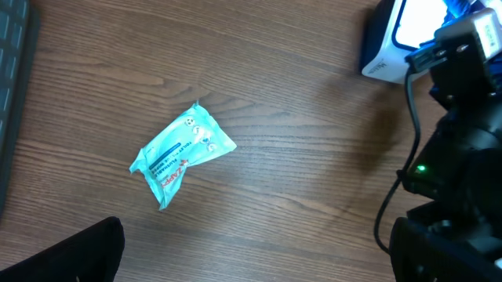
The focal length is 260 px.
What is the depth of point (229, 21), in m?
0.379
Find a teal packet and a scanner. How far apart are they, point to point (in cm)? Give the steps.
Teal packet: pixel (182, 153), depth ≈ 32.6 cm
Scanner: pixel (388, 43), depth ≈ 34.4 cm
Offset in the image plane ≈ 31.3 cm
Depth offset = 34.4 - 32.6 = 1.8 cm
Total distance = √(offset in the image plane² + depth offset²) = √(31.3² + 1.8²) = 31.4 cm
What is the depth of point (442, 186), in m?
0.236
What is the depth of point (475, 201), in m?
0.213
